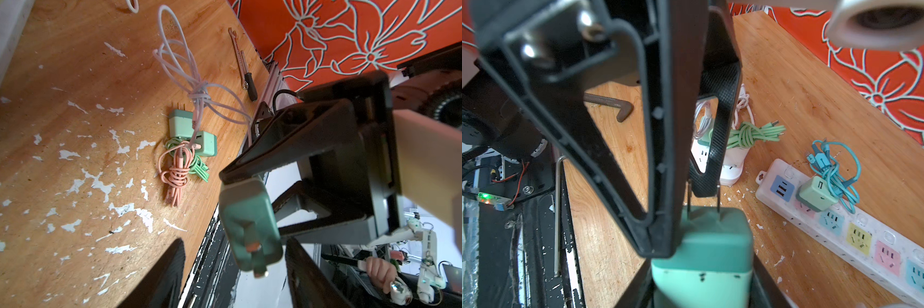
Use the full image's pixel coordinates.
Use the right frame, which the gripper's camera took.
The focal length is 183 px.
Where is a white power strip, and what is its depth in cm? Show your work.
Position in the image: (856, 236)
Edges: (851, 265), (879, 221)
Size in the image = √((879 - 851)² + (265 - 221)²) = 52 px
Physical size ≈ 8.3 cm
Distance = focal length · physical size / size in the image = 183 · 8.3 / 52 = 29.2 cm
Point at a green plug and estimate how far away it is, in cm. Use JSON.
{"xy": [703, 250], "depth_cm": 7.0}
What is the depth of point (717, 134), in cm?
11.3
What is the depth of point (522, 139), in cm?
30.7
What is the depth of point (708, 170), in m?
0.117
